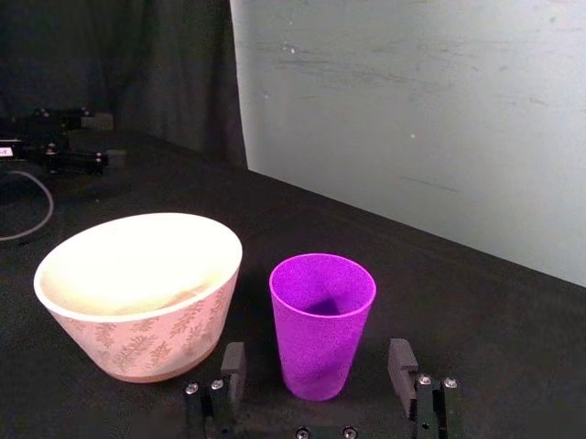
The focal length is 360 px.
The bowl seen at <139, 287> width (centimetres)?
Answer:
about 12.9 centimetres
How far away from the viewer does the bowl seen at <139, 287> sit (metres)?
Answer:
about 0.304 metres
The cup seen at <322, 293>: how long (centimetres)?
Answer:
about 9.4 centimetres
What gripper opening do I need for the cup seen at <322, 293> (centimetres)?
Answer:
about 5.5 centimetres
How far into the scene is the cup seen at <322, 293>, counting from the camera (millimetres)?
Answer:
about 255 millimetres
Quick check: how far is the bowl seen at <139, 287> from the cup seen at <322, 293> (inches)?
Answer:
about 6.2 inches
